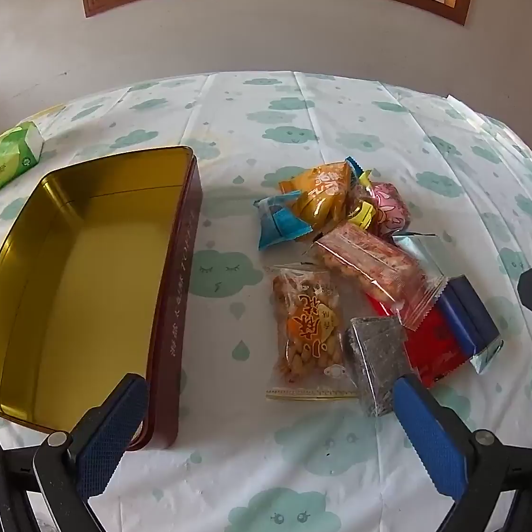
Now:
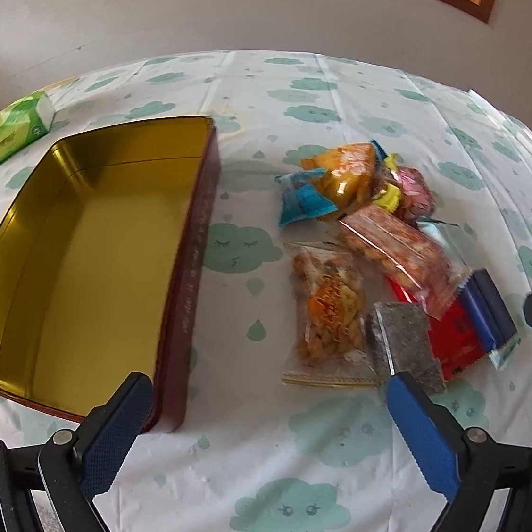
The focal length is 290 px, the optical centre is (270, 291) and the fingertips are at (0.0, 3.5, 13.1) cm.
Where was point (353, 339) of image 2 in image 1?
[332, 354]
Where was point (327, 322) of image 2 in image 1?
[305, 340]
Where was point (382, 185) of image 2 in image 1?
[357, 203]
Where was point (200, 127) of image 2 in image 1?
[181, 156]
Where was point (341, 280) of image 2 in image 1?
[318, 298]
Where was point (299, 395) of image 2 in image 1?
[283, 410]
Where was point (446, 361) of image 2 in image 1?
[426, 370]
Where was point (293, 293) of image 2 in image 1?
[273, 314]
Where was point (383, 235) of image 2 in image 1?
[357, 252]
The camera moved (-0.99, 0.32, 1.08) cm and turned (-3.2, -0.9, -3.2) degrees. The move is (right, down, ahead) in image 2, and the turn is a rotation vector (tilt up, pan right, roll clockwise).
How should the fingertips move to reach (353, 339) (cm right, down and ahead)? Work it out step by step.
Same point in image 1: (332, 354)
Lens distortion: too large to triangulate
Estimated depth: about 16.3 cm
Right of the camera: about 4.8 cm
Down from the camera: about 2.8 cm
Offset = (right, down, depth) - fingertips = (4.8, 2.8, 16.3) - (0.0, 3.5, 13.1) = (4.8, -0.7, 3.2) cm
Between the fingers? no
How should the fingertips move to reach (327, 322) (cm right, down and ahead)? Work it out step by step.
Same point in image 1: (305, 340)
Lens distortion: small
With the camera's turn undone = (305, 340) rotated by (3.2, 0.9, 3.2) degrees = (307, 326)
Disparity in x = 307 - 327 = -20 px
Pixels from centre = 307 - 270 = 37 px
Depth = (focal length * move right - pixels from centre * move ahead) / disparity = (290 * (-0.99) - 37 * 1.08) / (-20) = (-287.1 - 39.96) / (-20) = -327.06 / (-20) = 16.4 cm
Right of the camera = (x - centre x) * depth / focal length = (327 - 270) * 16.4 / 290 = 3.2 cm
Down from the camera = (y - centre y) * depth / focal length = (322 - 291) * 16.4 / 290 = 1.8 cm
Offset = (right, down, depth) - fingertips = (3.2, 1.8, 16.4) - (0.0, 3.5, 13.1) = (3.2, -1.7, 3.3) cm
Between the fingers? no
